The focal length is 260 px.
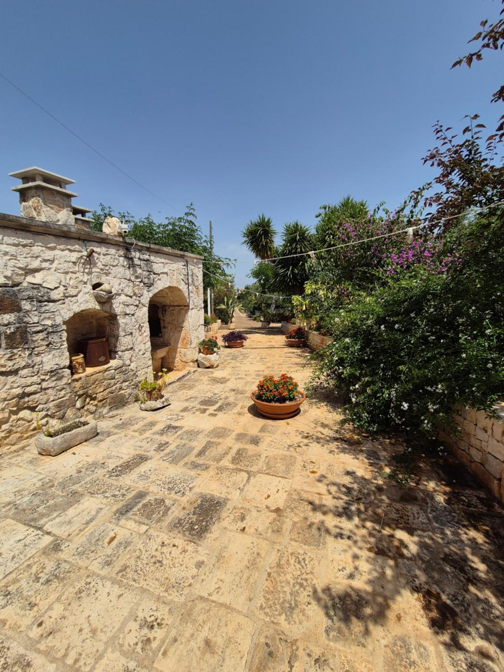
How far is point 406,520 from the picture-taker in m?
2.35

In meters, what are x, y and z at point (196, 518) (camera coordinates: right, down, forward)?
(-0.50, 1.66, 2.41)

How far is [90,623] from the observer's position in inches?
64.8

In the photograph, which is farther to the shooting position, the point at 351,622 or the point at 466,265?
the point at 466,265

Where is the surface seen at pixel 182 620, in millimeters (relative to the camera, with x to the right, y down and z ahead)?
(-437, 1783, 1655)

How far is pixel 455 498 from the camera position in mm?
2586

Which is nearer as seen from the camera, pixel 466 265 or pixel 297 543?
pixel 297 543

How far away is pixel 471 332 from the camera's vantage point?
9.89 ft

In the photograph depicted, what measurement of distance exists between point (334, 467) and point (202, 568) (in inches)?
69.4

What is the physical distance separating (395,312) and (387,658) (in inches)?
143

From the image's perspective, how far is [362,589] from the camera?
180 centimetres

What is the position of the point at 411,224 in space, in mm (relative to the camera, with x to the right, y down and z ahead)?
(4363, -3032, 7219)

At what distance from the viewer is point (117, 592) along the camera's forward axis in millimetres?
1820

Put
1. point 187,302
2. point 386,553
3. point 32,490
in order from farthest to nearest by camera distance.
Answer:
point 187,302 → point 32,490 → point 386,553

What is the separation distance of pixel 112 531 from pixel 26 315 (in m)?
3.01

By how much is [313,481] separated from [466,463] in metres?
1.83

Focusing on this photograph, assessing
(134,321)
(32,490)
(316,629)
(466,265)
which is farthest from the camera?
(134,321)

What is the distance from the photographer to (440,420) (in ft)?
10.1

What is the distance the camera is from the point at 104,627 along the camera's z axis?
1632mm

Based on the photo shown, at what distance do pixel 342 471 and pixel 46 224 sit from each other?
16.5ft

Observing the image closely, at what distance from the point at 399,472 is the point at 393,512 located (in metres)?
0.65

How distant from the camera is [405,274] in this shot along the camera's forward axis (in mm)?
4809
